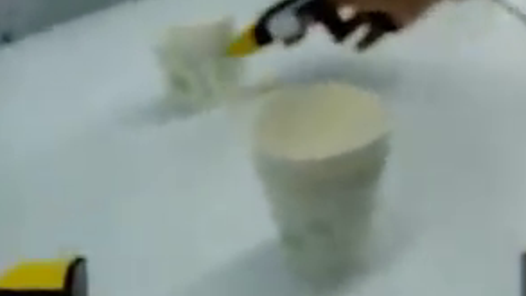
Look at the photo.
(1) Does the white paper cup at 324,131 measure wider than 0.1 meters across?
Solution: Nope.
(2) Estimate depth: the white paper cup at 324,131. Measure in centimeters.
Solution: 18.4 centimeters.
